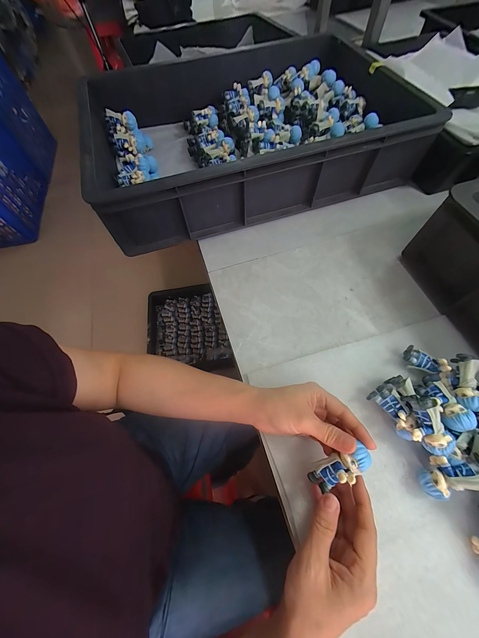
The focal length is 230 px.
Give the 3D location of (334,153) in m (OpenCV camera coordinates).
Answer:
(0.149, -0.260, 0.365)

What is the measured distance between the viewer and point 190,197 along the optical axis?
34.6cm

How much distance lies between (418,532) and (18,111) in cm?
281.7

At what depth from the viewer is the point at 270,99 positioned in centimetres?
50.6

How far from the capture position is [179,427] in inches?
17.58

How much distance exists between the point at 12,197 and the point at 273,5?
1810 mm

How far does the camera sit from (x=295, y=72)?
53.9cm

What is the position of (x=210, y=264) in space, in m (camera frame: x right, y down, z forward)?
(-0.052, -0.097, 0.417)

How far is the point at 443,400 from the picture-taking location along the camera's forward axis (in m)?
0.27

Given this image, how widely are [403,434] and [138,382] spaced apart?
1.057ft

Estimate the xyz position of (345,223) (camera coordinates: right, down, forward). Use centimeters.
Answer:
(20.4, -18.4, 45.0)

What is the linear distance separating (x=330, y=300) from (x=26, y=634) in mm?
414

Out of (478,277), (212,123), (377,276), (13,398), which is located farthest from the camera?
(212,123)

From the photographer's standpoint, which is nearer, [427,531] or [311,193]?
[427,531]

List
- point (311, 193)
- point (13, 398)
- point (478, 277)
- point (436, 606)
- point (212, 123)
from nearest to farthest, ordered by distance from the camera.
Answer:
point (13, 398)
point (436, 606)
point (478, 277)
point (311, 193)
point (212, 123)

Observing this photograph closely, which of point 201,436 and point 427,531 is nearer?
point 427,531

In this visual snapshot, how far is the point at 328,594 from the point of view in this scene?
0.18m

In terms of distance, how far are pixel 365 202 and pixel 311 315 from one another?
0.29 m

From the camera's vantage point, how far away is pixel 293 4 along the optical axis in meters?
1.10

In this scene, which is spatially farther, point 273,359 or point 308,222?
point 308,222

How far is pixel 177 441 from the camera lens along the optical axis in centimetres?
44.3

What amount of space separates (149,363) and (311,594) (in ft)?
0.87

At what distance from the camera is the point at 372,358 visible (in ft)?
1.06
